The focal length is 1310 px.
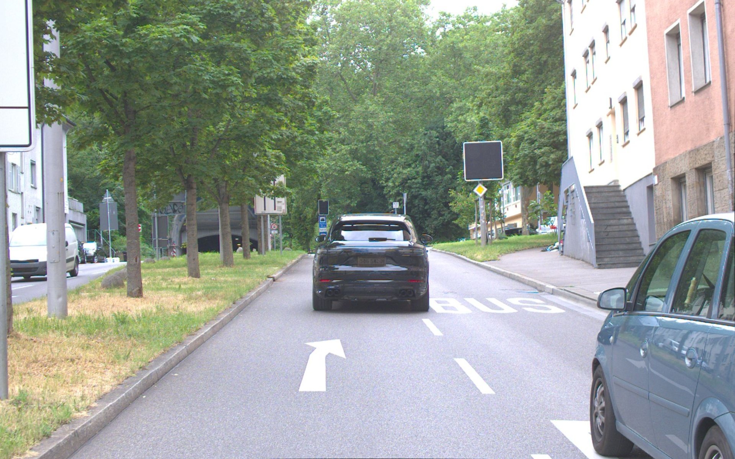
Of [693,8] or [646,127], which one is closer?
[693,8]

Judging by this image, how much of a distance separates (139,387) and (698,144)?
1697 cm

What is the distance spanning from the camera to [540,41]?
55.9m

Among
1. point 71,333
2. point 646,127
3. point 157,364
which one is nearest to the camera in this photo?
point 157,364

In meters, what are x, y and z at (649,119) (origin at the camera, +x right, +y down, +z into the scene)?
(7.60, -2.81, 35.01)

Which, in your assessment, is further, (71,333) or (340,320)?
(340,320)

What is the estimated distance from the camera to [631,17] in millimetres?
37214

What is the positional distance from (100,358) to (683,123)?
56.2ft

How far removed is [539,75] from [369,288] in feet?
135

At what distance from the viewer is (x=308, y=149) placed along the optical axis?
47.5 metres

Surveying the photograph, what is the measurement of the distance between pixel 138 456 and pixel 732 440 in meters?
4.25

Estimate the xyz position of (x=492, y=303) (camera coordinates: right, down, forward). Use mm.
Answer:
(2434, 1497, 25041)

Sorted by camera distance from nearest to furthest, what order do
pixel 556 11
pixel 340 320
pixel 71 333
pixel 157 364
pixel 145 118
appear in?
pixel 157 364 → pixel 71 333 → pixel 340 320 → pixel 145 118 → pixel 556 11

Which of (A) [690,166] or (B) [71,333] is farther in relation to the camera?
(A) [690,166]

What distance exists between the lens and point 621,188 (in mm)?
38079

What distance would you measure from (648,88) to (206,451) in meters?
27.5

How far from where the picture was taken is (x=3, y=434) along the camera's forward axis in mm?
7934

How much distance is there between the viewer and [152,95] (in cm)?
2047

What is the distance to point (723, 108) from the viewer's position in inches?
936

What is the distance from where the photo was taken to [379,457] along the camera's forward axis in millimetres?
8516

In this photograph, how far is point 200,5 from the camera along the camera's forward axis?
22.6 metres

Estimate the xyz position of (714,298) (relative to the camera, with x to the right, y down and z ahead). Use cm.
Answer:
(169, 35, 636)

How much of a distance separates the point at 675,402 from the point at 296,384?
594 cm
